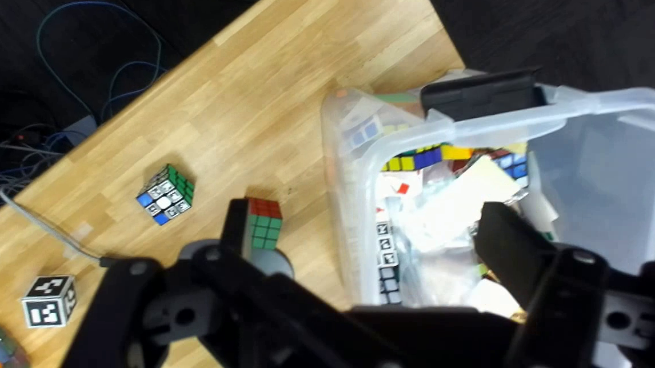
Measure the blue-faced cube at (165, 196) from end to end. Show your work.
Actual size ≈ 6.9 cm
Edge pixels: (148, 212), (186, 179)
Size in the image = √((186 − 148)² + (212 − 179)²) = 50 px
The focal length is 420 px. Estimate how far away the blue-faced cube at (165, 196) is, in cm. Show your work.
Distance from the camera = focal length × actual size / size in the image = 420 × 6.9 / 50 = 58.0 cm
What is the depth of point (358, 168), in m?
0.36
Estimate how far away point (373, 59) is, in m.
0.61
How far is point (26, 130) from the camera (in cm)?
129.9
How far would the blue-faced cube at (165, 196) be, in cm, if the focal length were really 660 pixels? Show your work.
Distance from the camera = focal length × actual size / size in the image = 660 × 6.9 / 50 = 91.1 cm
